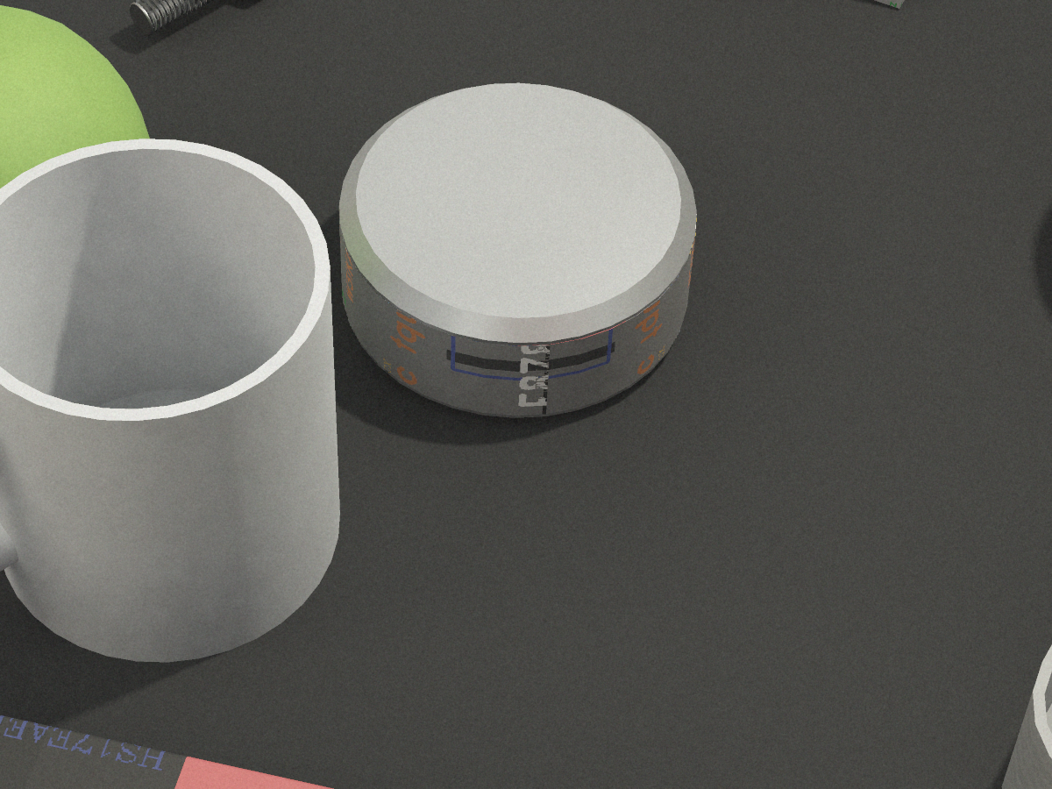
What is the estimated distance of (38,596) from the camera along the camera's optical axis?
57.0cm

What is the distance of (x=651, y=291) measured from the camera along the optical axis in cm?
60.3

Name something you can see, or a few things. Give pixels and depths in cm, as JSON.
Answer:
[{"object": "can", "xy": [516, 249], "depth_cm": 60.7}]

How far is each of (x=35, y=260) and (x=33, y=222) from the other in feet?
0.04

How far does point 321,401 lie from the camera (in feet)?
1.79

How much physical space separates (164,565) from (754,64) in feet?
0.79

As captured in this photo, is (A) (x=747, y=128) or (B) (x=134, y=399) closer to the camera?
(B) (x=134, y=399)

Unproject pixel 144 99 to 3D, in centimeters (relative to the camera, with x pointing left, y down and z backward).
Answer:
(10.0, -7.7, -68.5)

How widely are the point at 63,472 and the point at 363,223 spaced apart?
0.381 ft

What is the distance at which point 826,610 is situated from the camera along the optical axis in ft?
1.93

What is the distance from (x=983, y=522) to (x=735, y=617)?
2.57 inches

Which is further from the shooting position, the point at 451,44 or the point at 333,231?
the point at 451,44

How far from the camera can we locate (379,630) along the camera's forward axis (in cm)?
58.0

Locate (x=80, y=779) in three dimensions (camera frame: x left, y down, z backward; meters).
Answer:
(0.087, 0.075, -0.511)

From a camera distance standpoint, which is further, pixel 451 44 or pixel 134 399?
pixel 451 44

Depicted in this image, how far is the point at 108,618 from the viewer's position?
1.842 feet

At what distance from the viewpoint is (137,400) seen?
61.4 centimetres

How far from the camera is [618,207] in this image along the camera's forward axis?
0.62 meters
